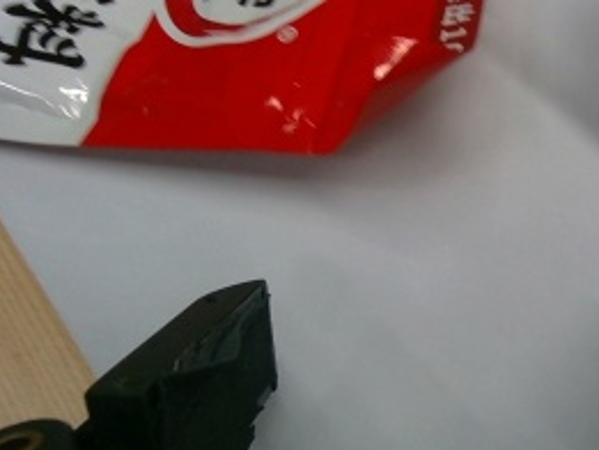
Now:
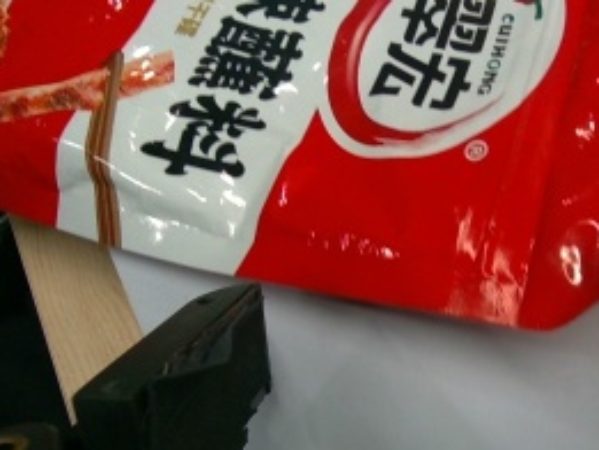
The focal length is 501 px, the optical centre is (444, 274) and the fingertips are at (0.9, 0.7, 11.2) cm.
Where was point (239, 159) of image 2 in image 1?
[79, 53]
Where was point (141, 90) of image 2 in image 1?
out of view
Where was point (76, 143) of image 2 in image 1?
out of view
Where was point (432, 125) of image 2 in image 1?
[253, 18]
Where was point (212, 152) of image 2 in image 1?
[51, 47]
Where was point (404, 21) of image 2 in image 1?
out of view
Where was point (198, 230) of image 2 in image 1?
[40, 113]
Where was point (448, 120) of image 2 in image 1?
[267, 13]
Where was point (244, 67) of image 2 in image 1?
out of view
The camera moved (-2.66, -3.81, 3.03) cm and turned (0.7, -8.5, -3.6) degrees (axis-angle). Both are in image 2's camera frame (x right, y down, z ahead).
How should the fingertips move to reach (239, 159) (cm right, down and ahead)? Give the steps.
In image 1: (79, 53)
Lens distortion: small
With the camera's turn undone = (79, 53) rotated by (-0.7, 8.5, 3.6) degrees = (196, 61)
Parallax in y = 61 - 159 = -98 px
Pixels from centre = 61 - 274 = -213 px
Depth = (focal length × move down - pixels from centre × move ahead) / parallax = (501 × (-3.81) - (-213) × 3.03) / (-98) = (-1908.81 - (-645.39)) / (-98) = -1263.42 / (-98) = 12.9 cm
Right of the camera = (x - centre x) × depth / focal length = (239 - 444) × 12.9 / 501 = -5.3 cm
Down from the camera = (y - centre y) × depth / focal length = (159 - 274) × 12.9 / 501 = -3.0 cm
From the fingertips = (right, down, depth) - fingertips = (-5.3, -3.0, 12.9) - (0.9, 0.7, 11.2) = (-6.2, -3.7, 1.7) cm
Between the fingers? no
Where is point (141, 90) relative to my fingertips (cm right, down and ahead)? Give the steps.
In image 1: out of view, so can't triangulate
Estimated depth ≈ 13.2 cm
Right of the camera = (x - centre x) × depth / focal length = (141 - 444) × 13.2 / 501 = -8.0 cm
Down from the camera = (y - centre y) × depth / focal length = (90 - 274) × 13.2 / 501 = -4.8 cm
From the fingertips = (right, down, depth) - fingertips = (-8.0, -4.8, 13.2) - (0.9, 0.7, 11.2) = (-8.9, -5.5, 2.0) cm
Between the fingers? no
